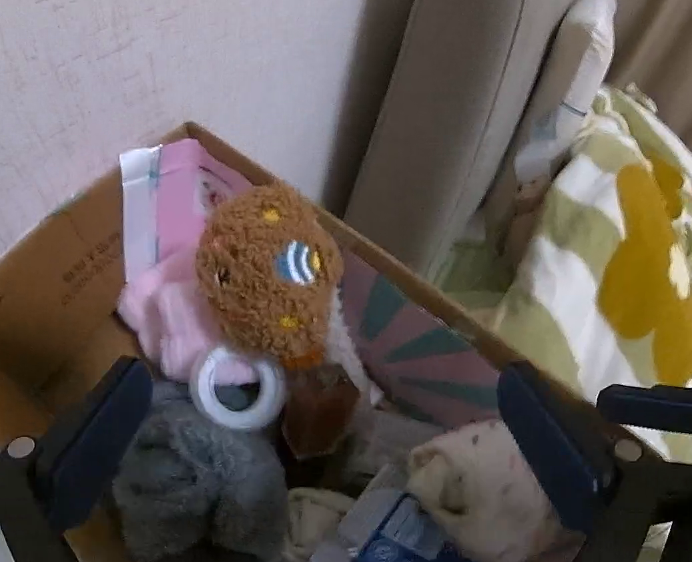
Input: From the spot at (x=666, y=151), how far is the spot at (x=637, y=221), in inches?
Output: 25.3 inches
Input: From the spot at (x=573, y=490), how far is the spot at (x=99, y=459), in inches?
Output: 4.2 inches
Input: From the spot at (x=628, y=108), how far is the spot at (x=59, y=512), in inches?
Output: 51.2 inches
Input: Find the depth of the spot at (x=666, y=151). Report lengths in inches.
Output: 32.1 inches
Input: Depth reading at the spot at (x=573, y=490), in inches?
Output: 2.8 inches
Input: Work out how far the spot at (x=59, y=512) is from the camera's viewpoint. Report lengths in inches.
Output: 2.2 inches
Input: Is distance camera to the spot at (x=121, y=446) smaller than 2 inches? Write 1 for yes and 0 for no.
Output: 0
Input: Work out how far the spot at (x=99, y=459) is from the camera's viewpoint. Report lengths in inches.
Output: 3.0 inches
